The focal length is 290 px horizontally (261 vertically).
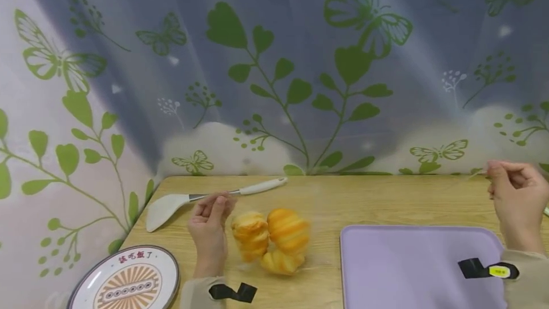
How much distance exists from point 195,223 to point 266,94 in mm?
317

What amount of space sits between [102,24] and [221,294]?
56.4 cm

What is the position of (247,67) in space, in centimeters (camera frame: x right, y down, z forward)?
(-5.1, -18.7, 57.1)

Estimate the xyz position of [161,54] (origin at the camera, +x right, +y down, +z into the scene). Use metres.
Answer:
(-0.215, -0.213, 0.572)

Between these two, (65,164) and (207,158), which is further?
(207,158)

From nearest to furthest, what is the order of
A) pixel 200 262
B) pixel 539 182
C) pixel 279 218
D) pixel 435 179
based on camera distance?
pixel 539 182, pixel 200 262, pixel 279 218, pixel 435 179

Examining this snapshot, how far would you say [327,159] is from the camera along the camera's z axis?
701 mm

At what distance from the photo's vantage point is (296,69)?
540 millimetres

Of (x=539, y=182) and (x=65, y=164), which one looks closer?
(x=539, y=182)

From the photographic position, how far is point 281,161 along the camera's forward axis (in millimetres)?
739

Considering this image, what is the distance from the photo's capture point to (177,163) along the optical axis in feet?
2.602

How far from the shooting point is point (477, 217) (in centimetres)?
58.1

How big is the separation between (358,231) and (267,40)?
0.444 meters

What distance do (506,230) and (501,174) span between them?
0.082m

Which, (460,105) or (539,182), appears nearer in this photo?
(539,182)

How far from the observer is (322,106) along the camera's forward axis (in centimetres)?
59.4

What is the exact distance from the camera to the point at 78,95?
0.579 m

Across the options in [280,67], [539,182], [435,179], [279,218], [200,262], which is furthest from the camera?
[435,179]

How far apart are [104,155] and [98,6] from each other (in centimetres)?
30.6

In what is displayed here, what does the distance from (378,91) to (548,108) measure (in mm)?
321

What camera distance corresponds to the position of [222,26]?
20.57 inches

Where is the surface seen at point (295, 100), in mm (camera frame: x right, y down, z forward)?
(43, -122, 592)

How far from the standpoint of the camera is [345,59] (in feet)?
1.649
